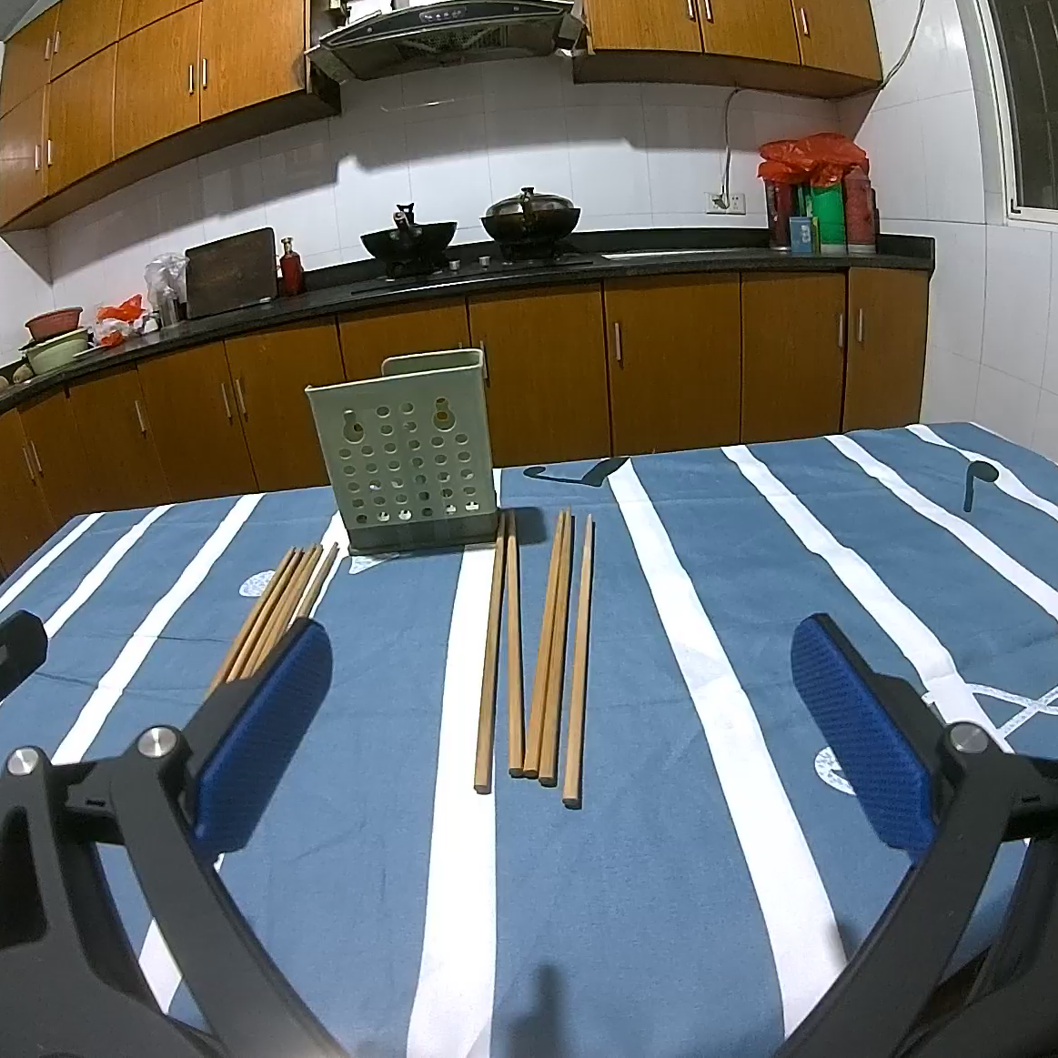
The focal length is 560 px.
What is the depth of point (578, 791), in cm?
22.3
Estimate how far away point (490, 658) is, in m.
0.312
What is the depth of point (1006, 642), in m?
0.259
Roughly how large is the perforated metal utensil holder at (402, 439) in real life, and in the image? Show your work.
Real size ≈ 15.7 cm
Opposite edges: (392, 358), (414, 547)
Size in the image = √((414 - 392)² + (547 - 358)²) = 190 px
